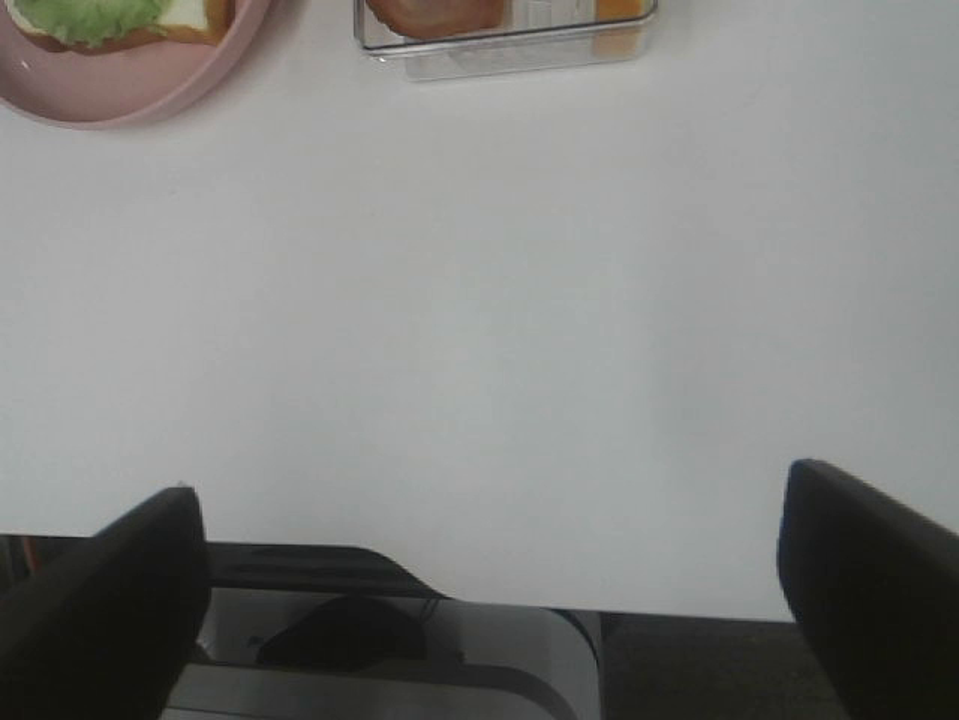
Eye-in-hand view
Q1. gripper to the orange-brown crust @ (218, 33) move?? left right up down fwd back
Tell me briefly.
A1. I'd say 0.129m to the left, 0.077m up and 0.322m forward.

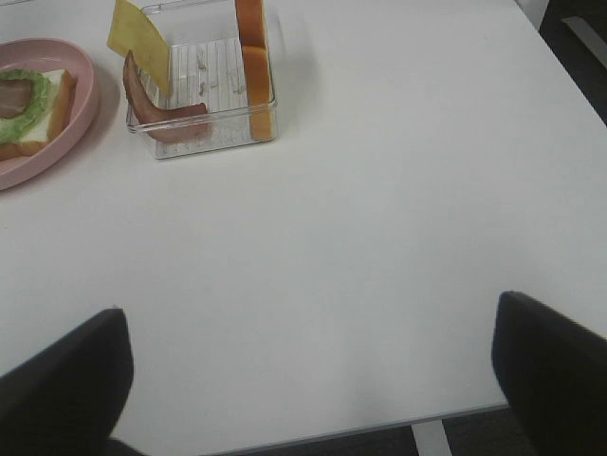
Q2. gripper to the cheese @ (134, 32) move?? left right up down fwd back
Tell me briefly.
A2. I'd say 0.157m to the left, 0.068m up and 0.399m forward.

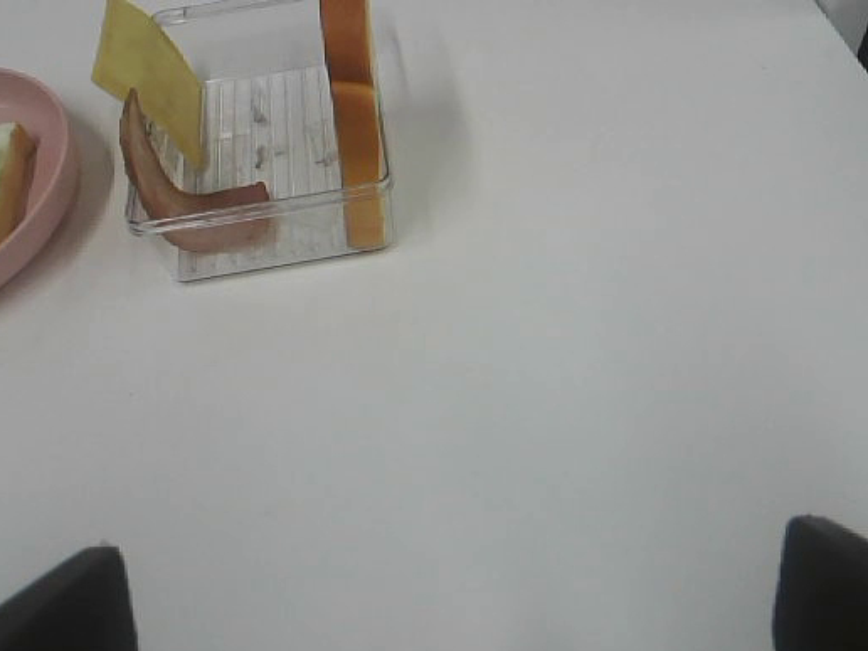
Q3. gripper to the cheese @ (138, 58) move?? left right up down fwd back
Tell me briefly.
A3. I'd say 0.157m to the left, 0.068m up and 0.399m forward.

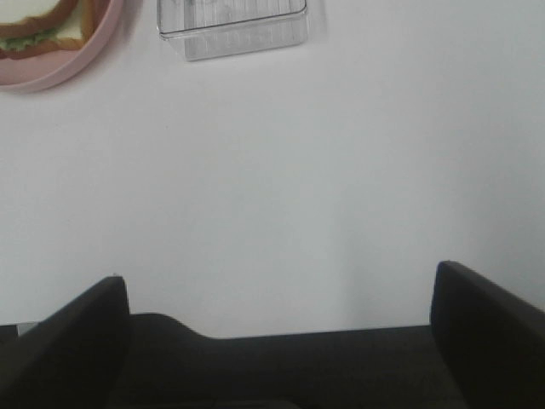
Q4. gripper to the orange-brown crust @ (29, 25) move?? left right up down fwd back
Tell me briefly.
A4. I'd say 0.220m to the left, 0.071m up and 0.333m forward.

